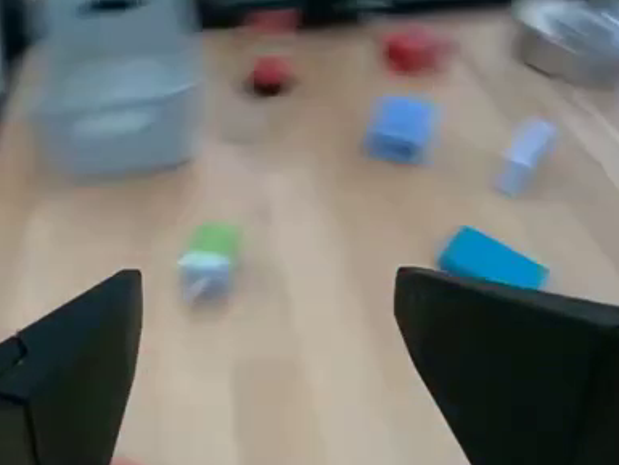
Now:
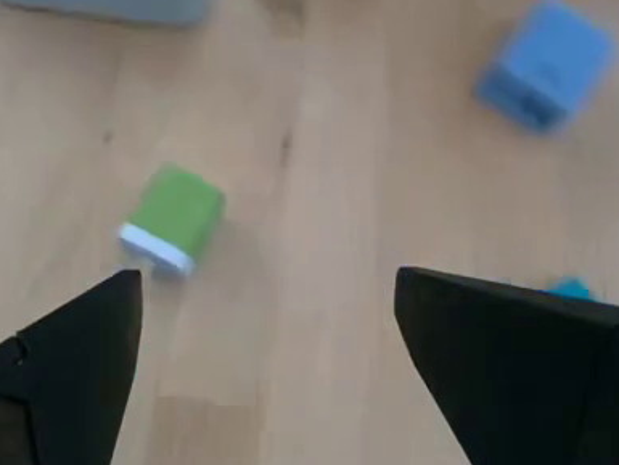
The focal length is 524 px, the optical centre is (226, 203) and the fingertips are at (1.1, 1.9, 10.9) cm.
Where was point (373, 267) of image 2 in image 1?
[345, 259]
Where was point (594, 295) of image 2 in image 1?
[482, 234]
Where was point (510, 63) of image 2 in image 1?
[382, 129]
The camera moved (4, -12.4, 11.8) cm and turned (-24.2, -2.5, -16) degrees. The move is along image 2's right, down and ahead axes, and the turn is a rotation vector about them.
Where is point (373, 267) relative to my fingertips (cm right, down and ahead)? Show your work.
Match in image 1: (345, 259)
Lens distortion: small
Without the rotation = (345, 259) rotated by (24.2, 2.5, 16) degrees = (384, 71)
Parallax in y = 71 - 267 = -196 px
Pixels from centre = 71 - 203 = -132 px
Depth = (focal length * move down - pixels from centre * move ahead) / parallax = (524 * (-12.4) - (-132) * 11.8) / (-196) = (-6497.6 - (-1557.6)) / (-196) = -4940 / (-196) = 25.2 cm
Right of the camera = (x - centre x) * depth / focal length = (373 - 226) * 25.2 / 524 = 7.1 cm
Down from the camera = (y - centre y) * depth / focal length = (267 - 203) * 25.2 / 524 = 3.1 cm
From the fingertips = (right, down, depth) - fingertips = (7.1, 3.1, 25.2) - (1.1, 1.9, 10.9) = (6.0, 1.2, 14.3) cm
Would the fingertips close on that exact spot? no
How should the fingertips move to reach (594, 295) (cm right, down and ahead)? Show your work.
Match in image 1: (482, 234)
Lens distortion: small
Without the rotation = (482, 234) rotated by (24.2, 2.5, 16) degrees = (533, 85)
Parallax in y = 85 - 295 = -210 px
Pixels from centre = 85 - 203 = -118 px
Depth = (focal length * move down - pixels from centre * move ahead) / parallax = (524 * (-12.4) - (-118) * 11.8) / (-210) = (-6497.6 - (-1392.4)) / (-210) = -5105.2 / (-210) = 24.3 cm
Right of the camera = (x - centre x) * depth / focal length = (594 - 226) * 24.3 / 524 = 17.1 cm
Down from the camera = (y - centre y) * depth / focal length = (295 - 203) * 24.3 / 524 = 4.3 cm
From the fingertips = (right, down, depth) - fingertips = (17.1, 4.3, 24.3) - (1.1, 1.9, 10.9) = (16.0, 2.4, 13.4) cm
Would the fingertips close on that exact spot? no
